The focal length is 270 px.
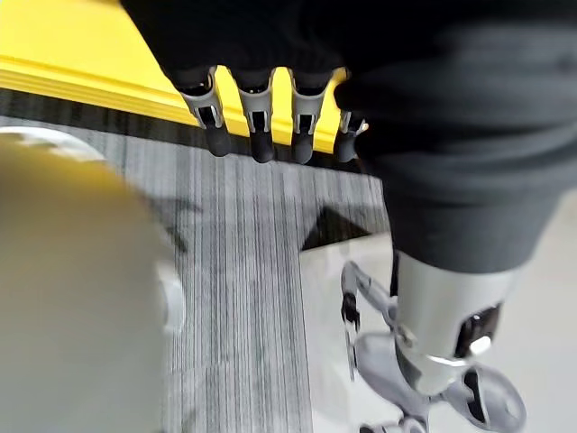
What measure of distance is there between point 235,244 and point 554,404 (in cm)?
54.1

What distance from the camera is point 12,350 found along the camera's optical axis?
109mm

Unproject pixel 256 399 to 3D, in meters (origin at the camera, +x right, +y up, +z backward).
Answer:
(-0.084, -0.358, -0.555)

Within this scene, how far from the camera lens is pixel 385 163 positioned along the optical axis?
0.063 m

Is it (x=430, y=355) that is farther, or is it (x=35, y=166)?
(x=35, y=166)

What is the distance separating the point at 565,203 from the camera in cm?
25.2

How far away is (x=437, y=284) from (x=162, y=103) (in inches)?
18.37

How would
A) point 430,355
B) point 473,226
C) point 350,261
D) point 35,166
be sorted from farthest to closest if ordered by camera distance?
point 350,261 → point 35,166 → point 430,355 → point 473,226

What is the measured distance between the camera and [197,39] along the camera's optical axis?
0.071 meters

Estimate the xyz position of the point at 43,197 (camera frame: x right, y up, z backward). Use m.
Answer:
(-0.135, 0.014, -0.142)

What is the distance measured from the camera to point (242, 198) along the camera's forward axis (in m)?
0.649

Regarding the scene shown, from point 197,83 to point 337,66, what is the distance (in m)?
0.055

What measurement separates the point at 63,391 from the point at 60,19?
1.594 ft

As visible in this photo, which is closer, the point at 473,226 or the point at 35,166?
the point at 473,226

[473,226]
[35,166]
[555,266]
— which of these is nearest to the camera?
[473,226]

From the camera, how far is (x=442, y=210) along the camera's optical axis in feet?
0.203

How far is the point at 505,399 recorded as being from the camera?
11.07 inches

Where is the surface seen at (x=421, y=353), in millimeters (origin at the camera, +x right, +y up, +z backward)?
(53, -55, -116)

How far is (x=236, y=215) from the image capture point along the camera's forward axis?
630mm

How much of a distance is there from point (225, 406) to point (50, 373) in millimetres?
502

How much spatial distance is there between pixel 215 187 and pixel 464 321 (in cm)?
59.6

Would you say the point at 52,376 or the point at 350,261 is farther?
the point at 350,261

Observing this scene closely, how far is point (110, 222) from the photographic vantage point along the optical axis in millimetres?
163
